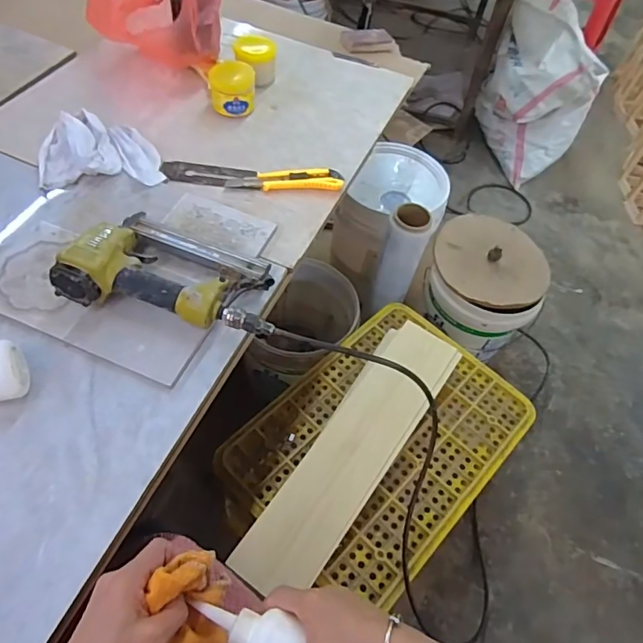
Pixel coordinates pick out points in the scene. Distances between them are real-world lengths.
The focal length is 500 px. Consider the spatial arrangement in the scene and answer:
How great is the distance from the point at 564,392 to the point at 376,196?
0.80 m

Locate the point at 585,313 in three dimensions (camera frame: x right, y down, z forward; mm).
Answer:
(859, -25, 1651)

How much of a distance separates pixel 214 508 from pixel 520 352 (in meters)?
1.00

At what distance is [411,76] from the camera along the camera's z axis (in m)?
1.06

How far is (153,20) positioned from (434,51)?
78.16 inches

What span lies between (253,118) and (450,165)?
127.9cm

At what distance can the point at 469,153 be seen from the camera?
2048mm

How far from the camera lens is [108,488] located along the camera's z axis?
1.664ft

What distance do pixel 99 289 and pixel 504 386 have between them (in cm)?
87.6

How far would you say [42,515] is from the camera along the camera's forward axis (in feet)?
1.59

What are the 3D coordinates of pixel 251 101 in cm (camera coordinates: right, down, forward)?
(-12.8, -39.8, 90.2)

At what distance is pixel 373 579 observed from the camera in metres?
0.85

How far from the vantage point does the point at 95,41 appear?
98.6 cm

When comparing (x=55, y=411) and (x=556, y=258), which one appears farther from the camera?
(x=556, y=258)

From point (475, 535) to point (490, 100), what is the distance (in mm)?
1583

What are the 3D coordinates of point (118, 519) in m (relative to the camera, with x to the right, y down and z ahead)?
(-0.203, 0.199, 0.489)

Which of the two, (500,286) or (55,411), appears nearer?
(55,411)

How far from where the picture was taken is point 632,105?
92.96 inches

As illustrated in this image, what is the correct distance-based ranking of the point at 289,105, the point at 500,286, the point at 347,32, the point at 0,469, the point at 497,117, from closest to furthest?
the point at 0,469
the point at 289,105
the point at 347,32
the point at 500,286
the point at 497,117

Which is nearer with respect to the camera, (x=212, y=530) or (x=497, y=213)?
(x=212, y=530)

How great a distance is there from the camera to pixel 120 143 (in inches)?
31.25

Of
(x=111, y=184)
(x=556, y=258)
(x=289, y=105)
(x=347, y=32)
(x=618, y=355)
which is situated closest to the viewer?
(x=111, y=184)

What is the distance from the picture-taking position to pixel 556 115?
6.278ft
